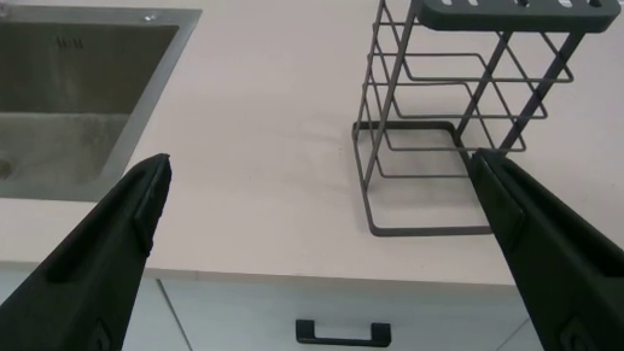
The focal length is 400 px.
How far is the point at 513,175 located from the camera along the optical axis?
0.12 metres

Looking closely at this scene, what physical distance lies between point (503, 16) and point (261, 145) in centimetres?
26.6

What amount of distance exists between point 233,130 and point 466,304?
300 mm

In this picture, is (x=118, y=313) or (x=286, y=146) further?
(x=286, y=146)

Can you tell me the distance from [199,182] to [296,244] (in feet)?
0.39

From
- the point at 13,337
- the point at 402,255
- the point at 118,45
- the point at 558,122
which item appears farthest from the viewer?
the point at 118,45

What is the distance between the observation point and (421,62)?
58.1 centimetres

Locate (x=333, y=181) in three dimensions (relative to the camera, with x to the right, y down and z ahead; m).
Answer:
(0.021, 0.007, 0.396)

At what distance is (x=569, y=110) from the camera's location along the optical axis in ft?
1.68

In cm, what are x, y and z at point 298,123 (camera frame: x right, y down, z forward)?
(-1.6, -5.9, 45.8)

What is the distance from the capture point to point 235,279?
32.0 cm

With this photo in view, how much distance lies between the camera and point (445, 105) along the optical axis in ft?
1.65

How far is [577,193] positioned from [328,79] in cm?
30.8

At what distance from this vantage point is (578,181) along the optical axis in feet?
1.37

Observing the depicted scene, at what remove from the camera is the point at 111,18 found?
2.083ft

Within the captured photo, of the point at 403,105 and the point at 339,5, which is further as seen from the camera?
the point at 339,5

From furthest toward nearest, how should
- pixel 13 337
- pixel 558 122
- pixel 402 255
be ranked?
1. pixel 558 122
2. pixel 402 255
3. pixel 13 337

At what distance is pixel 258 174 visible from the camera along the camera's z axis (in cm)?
39.9

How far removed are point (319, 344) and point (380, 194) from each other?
193 millimetres

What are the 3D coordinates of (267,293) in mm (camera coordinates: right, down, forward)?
(-42, 111, 365)

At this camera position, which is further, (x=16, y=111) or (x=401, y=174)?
(x=16, y=111)

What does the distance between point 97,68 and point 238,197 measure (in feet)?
1.50

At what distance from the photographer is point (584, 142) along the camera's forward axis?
0.47 meters
